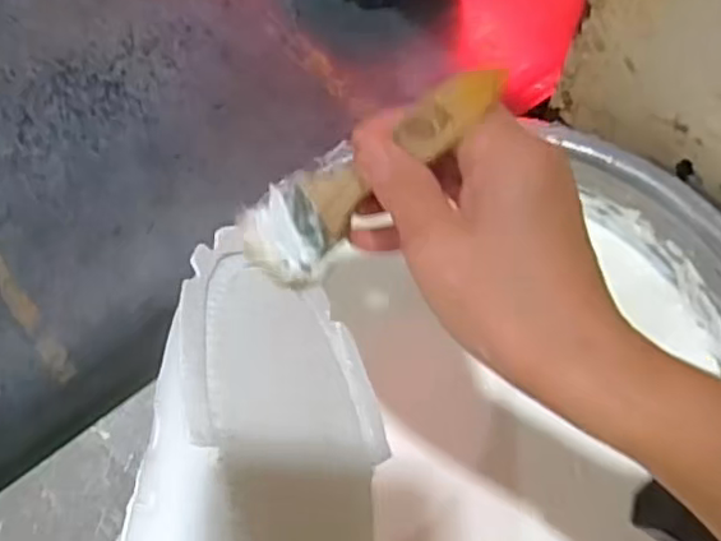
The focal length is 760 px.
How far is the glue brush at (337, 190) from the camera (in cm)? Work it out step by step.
Opposite edges: (273, 281), (492, 70)
Real span across the line of sight ≈ 12.2 cm
Apparent span = √((492 - 273)² + (281 - 70)²) = 304 px
Distance from the camera = focal length · real span / apparent span = 760 · 12.2 / 304 = 30.5 cm
